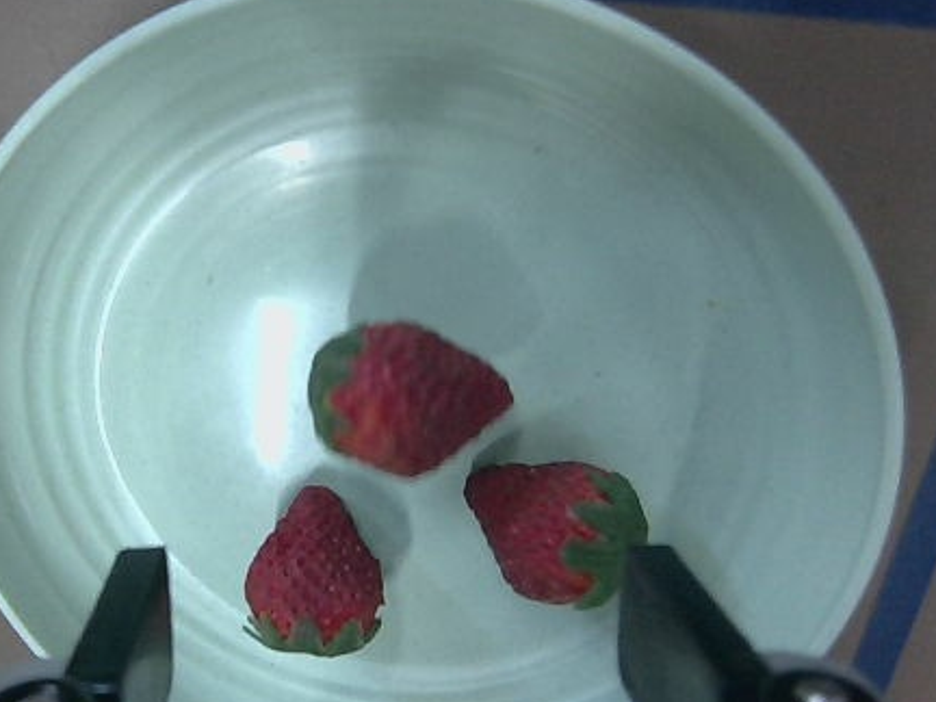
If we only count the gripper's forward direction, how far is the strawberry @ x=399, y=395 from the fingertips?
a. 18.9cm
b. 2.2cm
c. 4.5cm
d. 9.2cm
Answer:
c
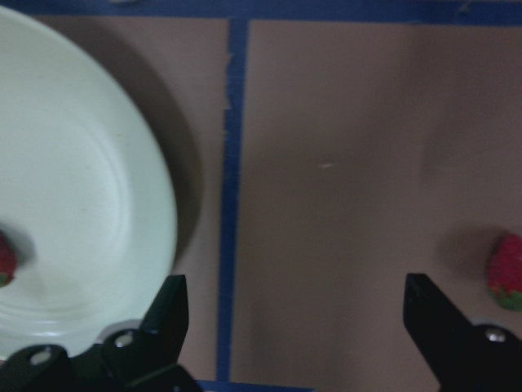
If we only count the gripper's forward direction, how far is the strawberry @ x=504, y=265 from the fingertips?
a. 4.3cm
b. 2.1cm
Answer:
a
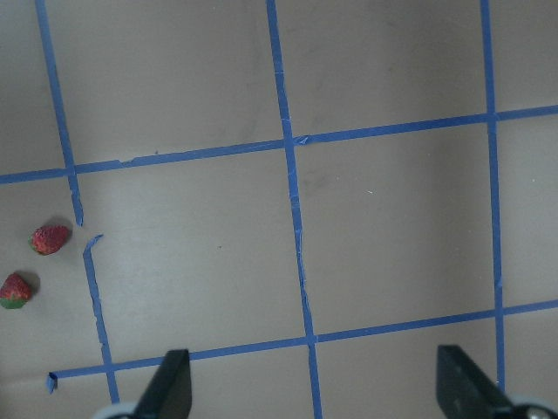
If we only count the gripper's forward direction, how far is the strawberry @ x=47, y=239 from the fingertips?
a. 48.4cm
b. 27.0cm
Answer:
b
